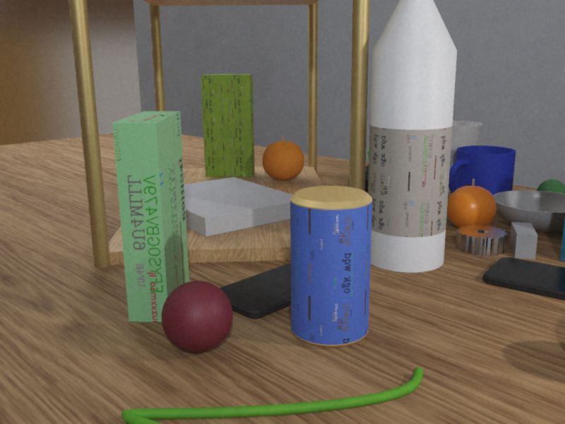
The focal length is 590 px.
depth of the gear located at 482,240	0.690 m
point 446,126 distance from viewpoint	0.616 m
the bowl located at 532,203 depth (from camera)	0.855 m
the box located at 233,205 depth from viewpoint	0.773 m
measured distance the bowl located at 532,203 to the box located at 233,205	0.434 m
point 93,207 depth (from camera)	0.650 m
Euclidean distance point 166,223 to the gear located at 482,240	0.377 m
